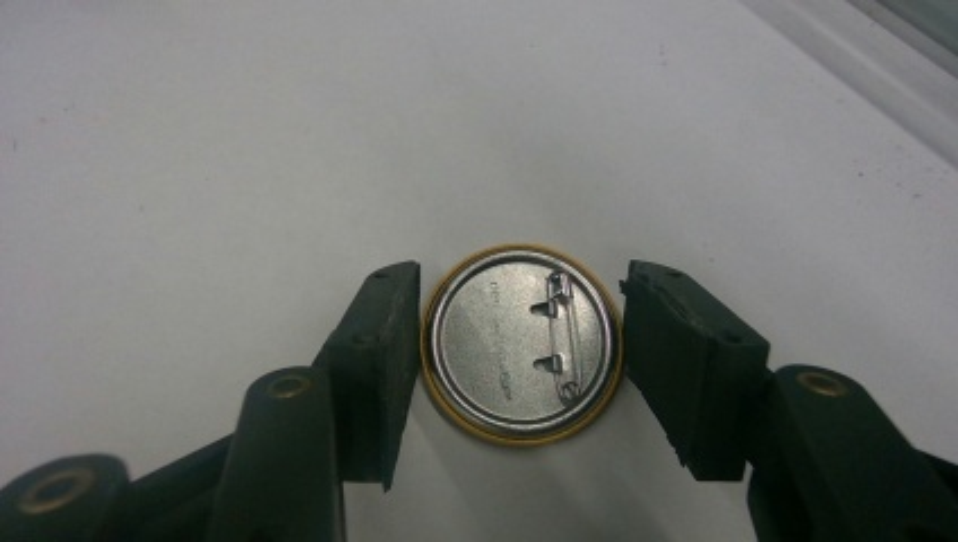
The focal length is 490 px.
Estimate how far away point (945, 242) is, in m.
0.12
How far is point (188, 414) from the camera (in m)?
0.11
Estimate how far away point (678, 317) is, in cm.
7.6
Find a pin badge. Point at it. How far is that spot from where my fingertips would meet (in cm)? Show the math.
Where the fingertips would meet: at (517, 299), depth ≈ 11.2 cm
Pin badge: at (520, 344), depth ≈ 11.1 cm
Forward = object depth − fingertip depth = 11.1 − 11.2 = -0.1 cm
Right of the fingertips ≈ 0.1 cm
Down from the fingertips ≈ 1.0 cm
Straight-line distance = √(forward² + right² + down²) = √((-0.1)² + 0.1² + 1.0²) = 1.0 cm
